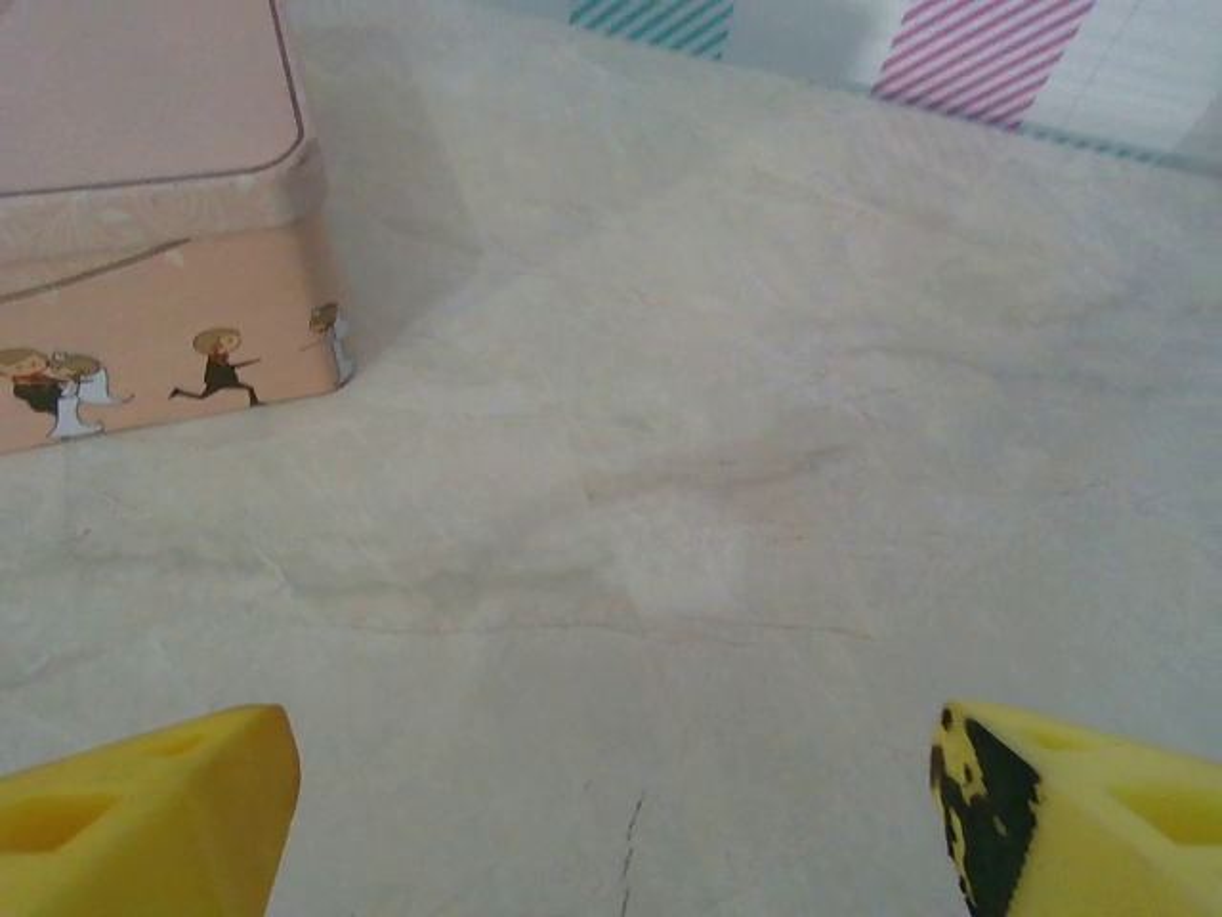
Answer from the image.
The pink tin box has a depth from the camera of eighteen centimetres.
